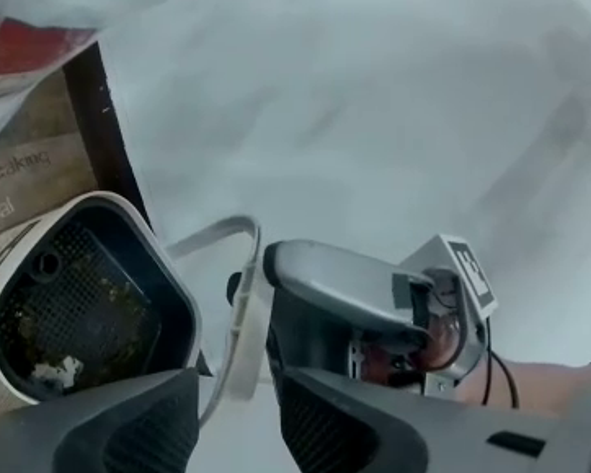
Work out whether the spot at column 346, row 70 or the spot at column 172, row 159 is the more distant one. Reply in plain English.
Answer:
The spot at column 172, row 159 is deeper.
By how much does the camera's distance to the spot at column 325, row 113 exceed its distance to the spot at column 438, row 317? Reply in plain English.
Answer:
The spot at column 325, row 113 sits 13.8cm further back.
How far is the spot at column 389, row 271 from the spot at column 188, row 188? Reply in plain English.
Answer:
Roughly 30.4cm.
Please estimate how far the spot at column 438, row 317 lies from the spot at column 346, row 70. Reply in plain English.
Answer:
Roughly 27.5cm in a straight line.
